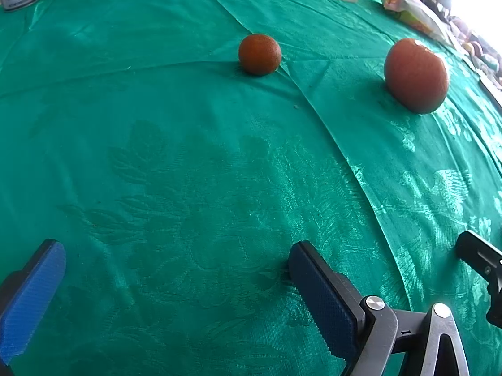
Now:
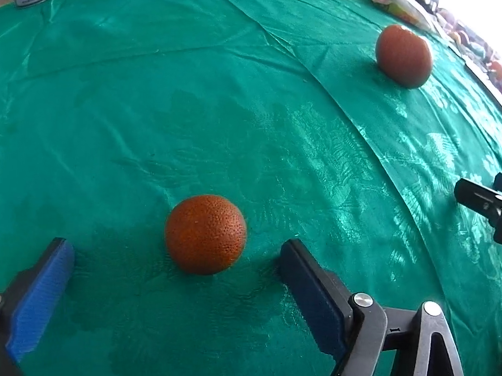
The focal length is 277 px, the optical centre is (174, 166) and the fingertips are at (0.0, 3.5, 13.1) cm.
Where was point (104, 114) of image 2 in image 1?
[56, 148]
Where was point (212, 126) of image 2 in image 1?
[171, 169]
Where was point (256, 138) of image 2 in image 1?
[222, 185]
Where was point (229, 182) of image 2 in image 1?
[179, 242]
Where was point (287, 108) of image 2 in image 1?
[268, 143]
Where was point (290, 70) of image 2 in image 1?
[279, 92]
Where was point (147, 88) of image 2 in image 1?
[108, 116]
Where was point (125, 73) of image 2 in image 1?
[88, 96]
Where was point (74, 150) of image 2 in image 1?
[21, 190]
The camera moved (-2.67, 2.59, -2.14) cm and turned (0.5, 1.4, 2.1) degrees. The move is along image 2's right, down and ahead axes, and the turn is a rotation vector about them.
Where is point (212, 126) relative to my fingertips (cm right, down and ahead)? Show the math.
Same point in image 1: (171, 169)
Lens distortion: small
With the camera's turn undone = (171, 169) rotated by (-0.5, -1.4, -2.1) degrees = (164, 172)
Shift in x = 164 - 212 = -48 px
Pixels from centre = 164 - 174 = -10 px
Depth = (focal length * move right - pixels from centre * move ahead) / shift = (277 * (-2.67) - (-10) * (-2.14)) / (-48) = (-739.59 - 21.4) / (-48) = -760.99 / (-48) = 15.9 cm
Right of the camera = (x - centre x) * depth / focal length = (212 - 174) * 15.9 / 277 = 2.2 cm
Down from the camera = (y - centre y) * depth / focal length = (126 - 166) * 15.9 / 277 = -2.3 cm
From the fingertips = (right, down, depth) - fingertips = (2.2, -2.3, 15.9) - (0.0, 3.5, 13.1) = (2.2, -5.8, 2.8) cm
Between the fingers? no
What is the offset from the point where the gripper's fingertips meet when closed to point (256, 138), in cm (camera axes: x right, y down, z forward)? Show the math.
Same point in image 1: (222, 185)
Lens distortion: small
With the camera's turn undone = (222, 185) rotated by (-0.5, -1.4, -2.1) degrees = (216, 186)
Shift in y = 186 - 138 = 48 px
Pixels from centre = 186 - 166 = 20 px
Depth = (focal length * move down - pixels from centre * move ahead) / shift = (277 * 2.59 - 20 * (-2.14)) / 48 = (717.43 - (-42.8)) / 48 = 760.23 / 48 = 15.8 cm
Right of the camera: about 4.8 cm
Down from the camera: about -1.7 cm
From the fingertips = (right, down, depth) - fingertips = (4.8, -1.7, 15.8) - (0.0, 3.5, 13.1) = (4.8, -5.2, 2.7) cm
Between the fingers? no
